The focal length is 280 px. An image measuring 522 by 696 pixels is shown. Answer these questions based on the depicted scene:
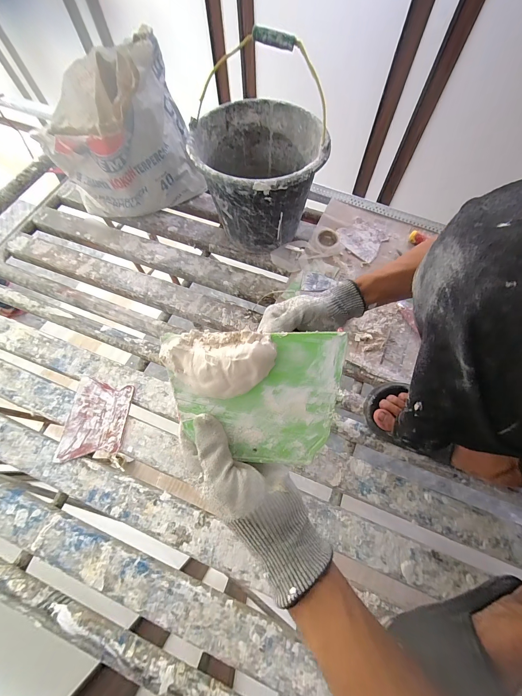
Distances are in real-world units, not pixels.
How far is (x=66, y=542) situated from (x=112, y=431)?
0.618ft

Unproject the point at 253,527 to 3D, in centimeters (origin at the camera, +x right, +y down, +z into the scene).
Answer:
(-0.6, 15.0, 23.6)

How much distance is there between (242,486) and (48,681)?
0.689m

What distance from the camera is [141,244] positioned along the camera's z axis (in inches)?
28.73

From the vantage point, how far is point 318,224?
73.0 centimetres

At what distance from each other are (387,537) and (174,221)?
85.9 centimetres

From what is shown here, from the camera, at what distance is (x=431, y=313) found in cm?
21.0

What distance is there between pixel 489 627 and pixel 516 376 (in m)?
0.417

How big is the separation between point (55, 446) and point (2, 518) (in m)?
0.133

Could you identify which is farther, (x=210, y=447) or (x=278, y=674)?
(x=278, y=674)

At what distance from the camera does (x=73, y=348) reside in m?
0.633

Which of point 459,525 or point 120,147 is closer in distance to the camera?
point 459,525

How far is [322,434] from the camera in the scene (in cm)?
25.3

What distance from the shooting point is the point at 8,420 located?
0.583 metres

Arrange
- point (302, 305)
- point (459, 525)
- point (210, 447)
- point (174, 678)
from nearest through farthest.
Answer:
point (210, 447), point (302, 305), point (174, 678), point (459, 525)

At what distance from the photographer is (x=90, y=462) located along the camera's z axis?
1.767 feet

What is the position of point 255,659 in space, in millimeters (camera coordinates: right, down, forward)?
(-7, 470, 428)

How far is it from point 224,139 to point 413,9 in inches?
49.69

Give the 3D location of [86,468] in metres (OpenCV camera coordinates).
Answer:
(-0.329, 0.226, 0.537)

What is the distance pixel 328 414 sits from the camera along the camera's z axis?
24.9cm

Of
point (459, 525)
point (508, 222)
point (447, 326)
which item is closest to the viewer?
point (508, 222)

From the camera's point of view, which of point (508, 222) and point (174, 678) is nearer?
point (508, 222)

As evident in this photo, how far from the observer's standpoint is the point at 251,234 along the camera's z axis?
0.636m
